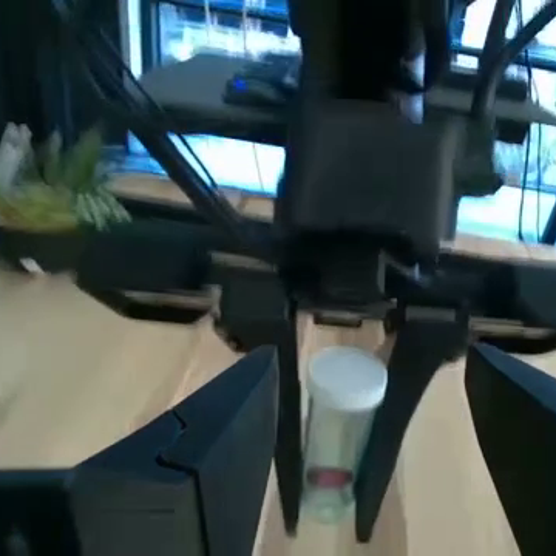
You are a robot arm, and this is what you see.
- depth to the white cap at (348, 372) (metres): 0.16
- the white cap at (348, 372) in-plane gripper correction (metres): left by 0.01, down by 0.03
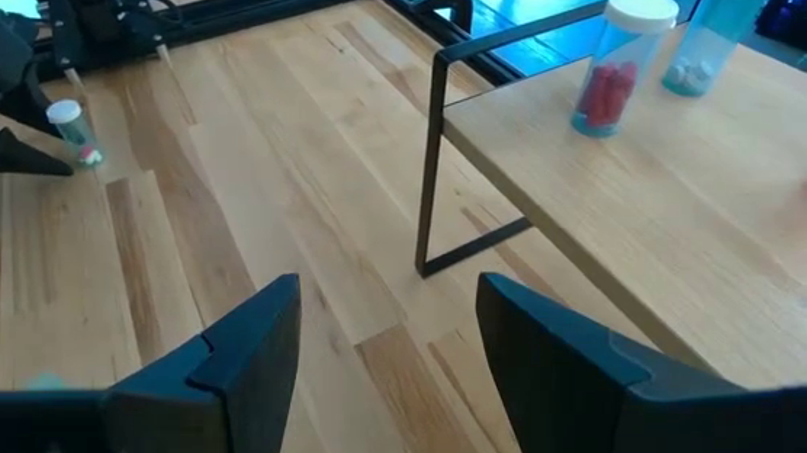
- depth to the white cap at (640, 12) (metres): 0.19
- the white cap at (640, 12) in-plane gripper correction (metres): right by 0.11, up by 0.07
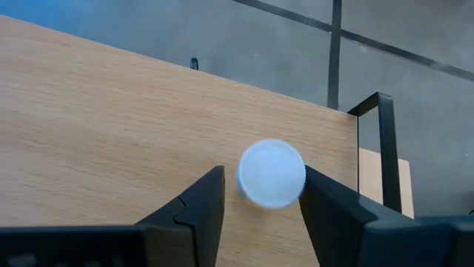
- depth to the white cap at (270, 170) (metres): 0.09
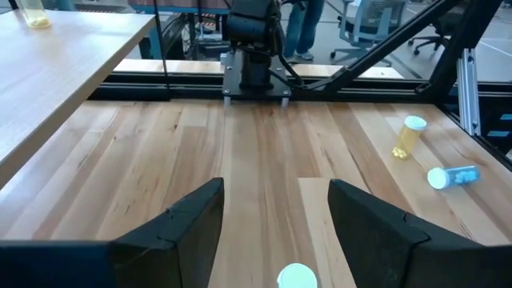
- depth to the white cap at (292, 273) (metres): 0.18
